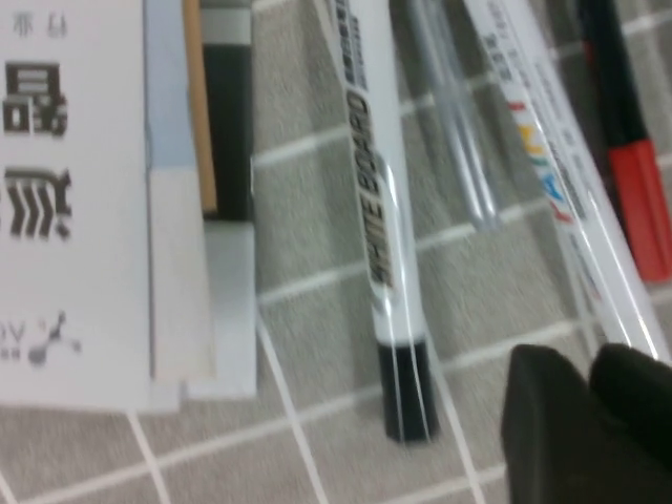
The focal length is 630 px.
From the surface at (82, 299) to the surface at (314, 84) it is 3.5 inches.
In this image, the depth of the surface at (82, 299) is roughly 6.9 inches.
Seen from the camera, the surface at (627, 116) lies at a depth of 7.0 inches.
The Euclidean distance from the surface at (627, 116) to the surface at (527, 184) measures 1.2 inches.
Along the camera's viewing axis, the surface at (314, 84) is 7.3 inches out.
